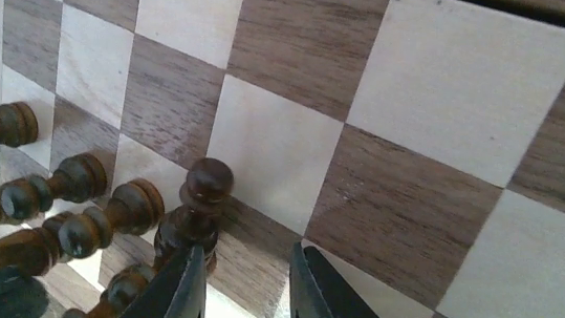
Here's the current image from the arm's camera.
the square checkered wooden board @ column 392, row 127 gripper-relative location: right 2.8 centimetres, up 3.7 centimetres and forward 0.1 centimetres
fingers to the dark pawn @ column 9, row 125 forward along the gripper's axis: 5.0 centimetres
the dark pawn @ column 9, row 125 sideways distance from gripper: left 7.9 centimetres
